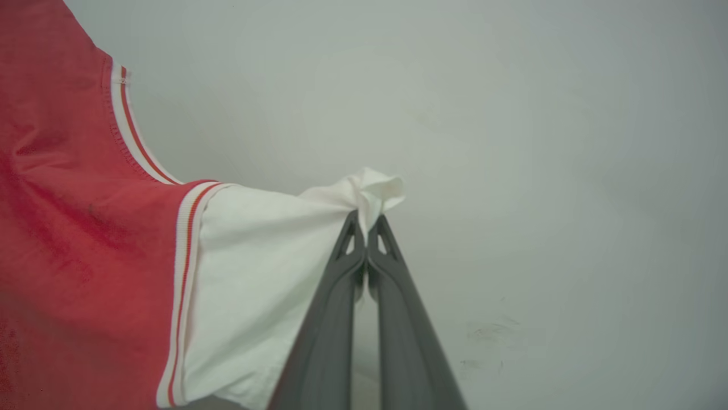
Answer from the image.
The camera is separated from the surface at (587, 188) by 39 cm.
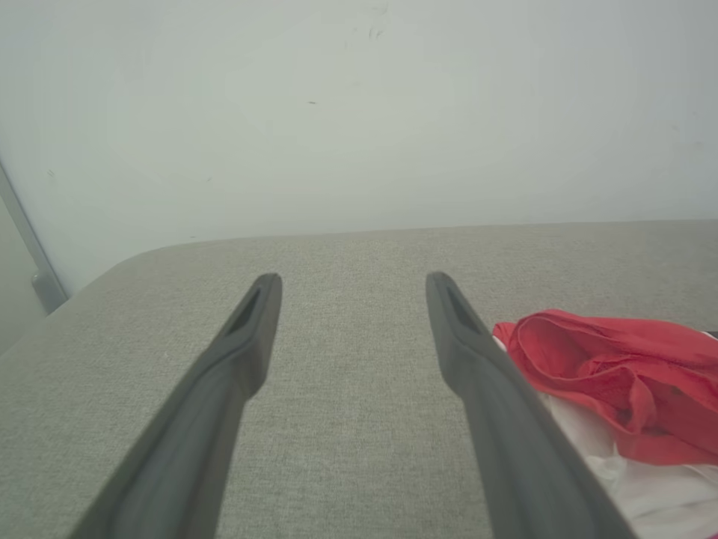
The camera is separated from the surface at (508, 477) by 6 cm.
